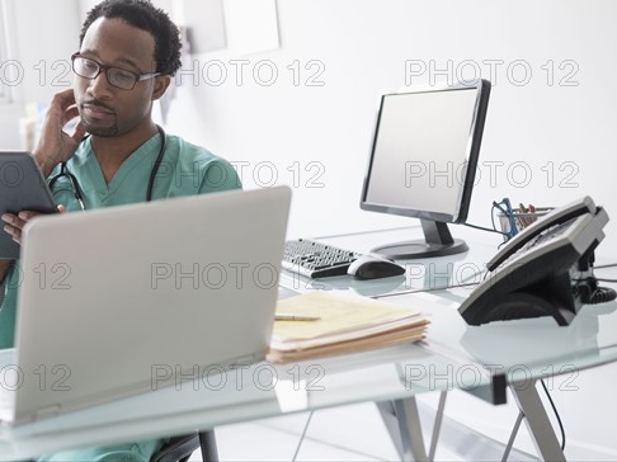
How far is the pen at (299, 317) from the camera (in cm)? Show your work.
Edges: (274, 317), (319, 319)
Real size across the view ≈ 6.4 cm
Apparent size = √((319 − 274)² + (319 − 317)²) = 45 px
Focal length ≈ 980 px
Depth = focal length × real size / apparent size = 980 × 6.4 / 45 = 139.4 cm
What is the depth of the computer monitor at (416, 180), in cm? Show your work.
Edges: (433, 89), (408, 259)
Real size across the view ≈ 35.0 cm
Apparent size = √((433 − 408)² + (259 − 89)²) = 172 px
Depth = focal length × real size / apparent size = 980 × 35.0 / 172 = 199.4 cm
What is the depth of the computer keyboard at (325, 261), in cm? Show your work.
Edges: (286, 243), (353, 262)
Real size across the view ≈ 13.5 cm
Apparent size = √((353 − 286)² + (262 − 243)²) = 70 px
Depth = focal length × real size / apparent size = 980 × 13.5 / 70 = 189.0 cm
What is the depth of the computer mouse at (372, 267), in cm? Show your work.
Edges: (347, 269), (405, 269)
Real size across the view ≈ 10.5 cm
Apparent size = 405 − 347 = 58 px
Depth = focal length × real size / apparent size = 980 × 10.5 / 58 = 177.4 cm
